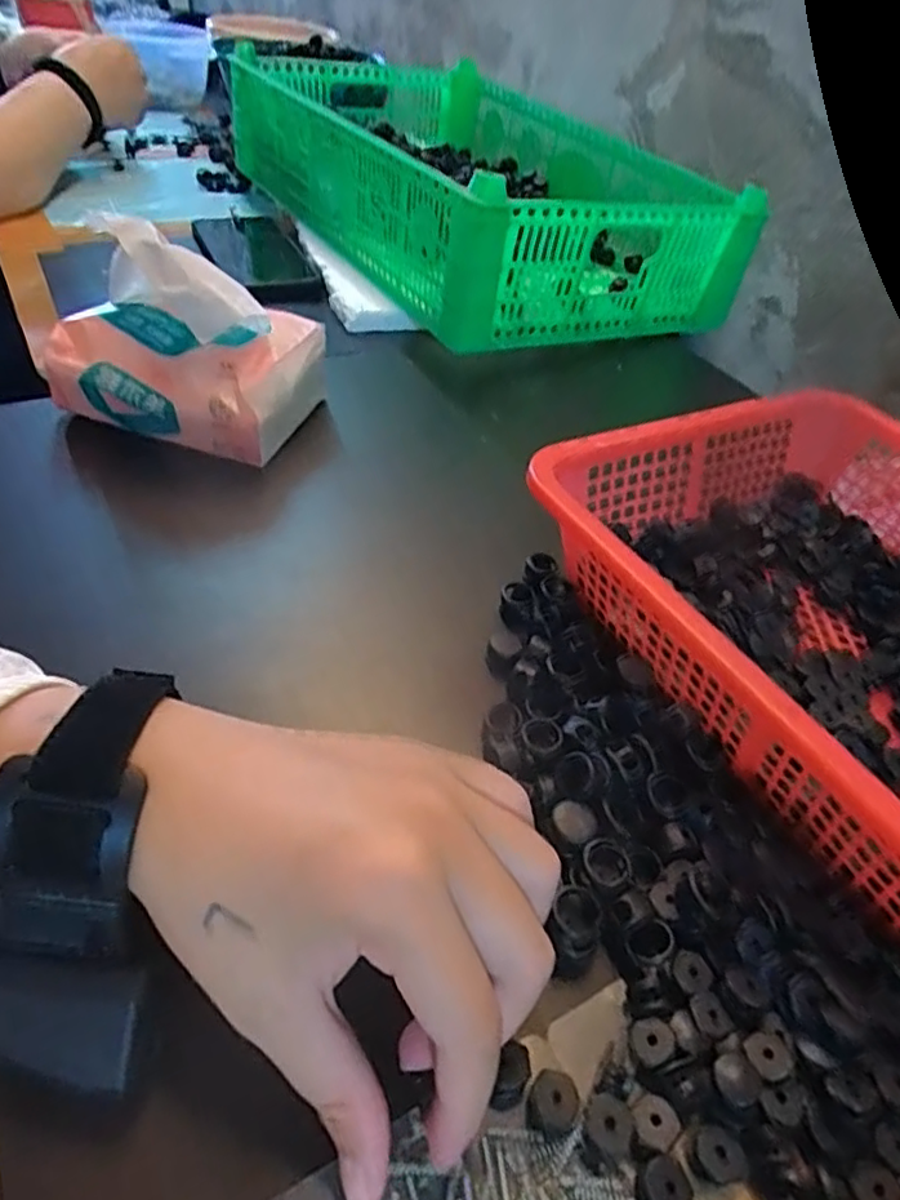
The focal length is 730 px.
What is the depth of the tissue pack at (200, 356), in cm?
42.4
